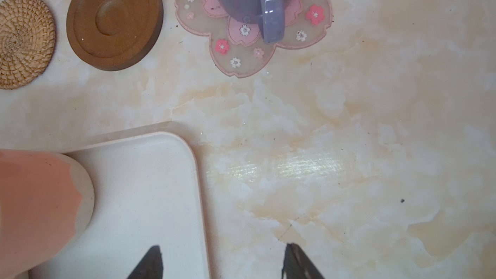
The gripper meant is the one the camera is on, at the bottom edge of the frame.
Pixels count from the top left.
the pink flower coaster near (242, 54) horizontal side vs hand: right
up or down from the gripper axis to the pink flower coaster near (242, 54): up
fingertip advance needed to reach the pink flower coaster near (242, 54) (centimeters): 17.4
